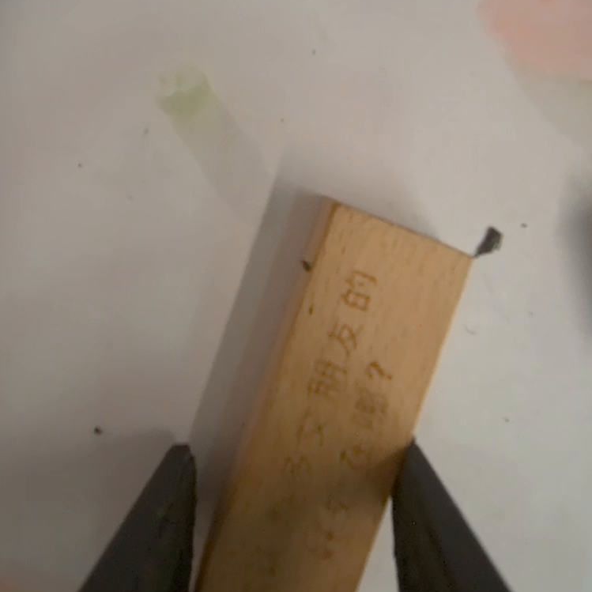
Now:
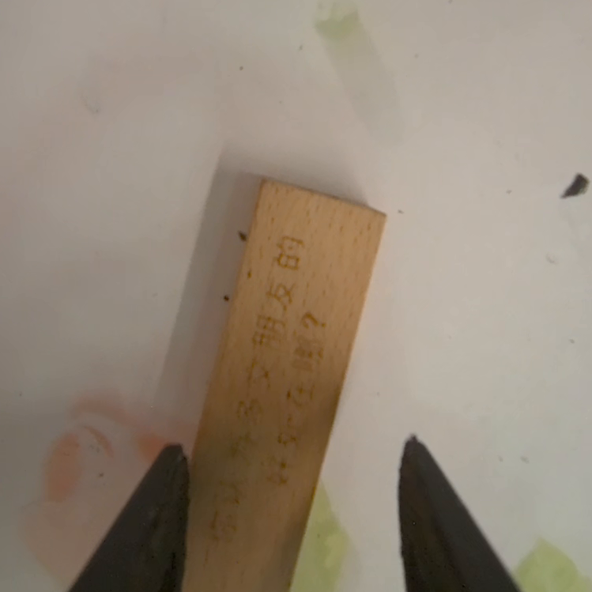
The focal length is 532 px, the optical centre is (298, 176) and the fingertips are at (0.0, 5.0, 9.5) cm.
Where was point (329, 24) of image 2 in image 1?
[175, 100]
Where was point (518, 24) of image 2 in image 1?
[398, 64]
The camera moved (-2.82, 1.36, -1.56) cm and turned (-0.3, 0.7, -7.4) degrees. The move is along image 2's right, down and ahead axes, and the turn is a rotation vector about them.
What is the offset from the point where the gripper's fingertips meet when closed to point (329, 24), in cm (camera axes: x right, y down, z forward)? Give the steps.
Same point in image 1: (175, 100)
Lens distortion: small
Corrected for the turn = (175, 100) rotated by (0.3, -0.7, 7.4) degrees = (179, 81)
Parallax in x = 179 - 329 = -150 px
Pixels from centre = 179 - 298 = -119 px
Depth = (focal length × move right - pixels from centre × move ahead) / parallax = (532 × (-2.82) - (-119) × (-1.56)) / (-150) = (-1500.24 - 185.64) / (-150) = -1685.88 / (-150) = 11.2 cm
Right of the camera ≈ 0.7 cm
Down from the camera ≈ -3.0 cm
Offset = (right, down, depth) - fingertips = (0.7, -3.0, 11.2) - (0.0, 5.0, 9.5) = (0.7, -8.0, 1.7) cm
Is that point where the fingertips would close? no
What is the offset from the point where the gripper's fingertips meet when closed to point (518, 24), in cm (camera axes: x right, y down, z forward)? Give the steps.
Same point in image 1: (398, 64)
Lens distortion: small
Corrected for the turn = (398, 64) rotated by (0.3, -0.7, 7.4) degrees = (405, 75)
Parallax in x = 405 - 518 = -113 px
Pixels from centre = 405 - 298 = 107 px
Depth = (focal length × move right - pixels from centre × move ahead) / parallax = (532 × (-2.82) - 107 × (-1.56)) / (-113) = (-1500.24 - (-166.92)) / (-113) = -1333.32 / (-113) = 11.8 cm
Right of the camera ≈ 4.9 cm
Down from the camera ≈ -3.2 cm
Offset = (right, down, depth) - fingertips = (4.9, -3.2, 11.8) - (0.0, 5.0, 9.5) = (4.9, -8.2, 2.3) cm
Is that point where the fingertips would close? no
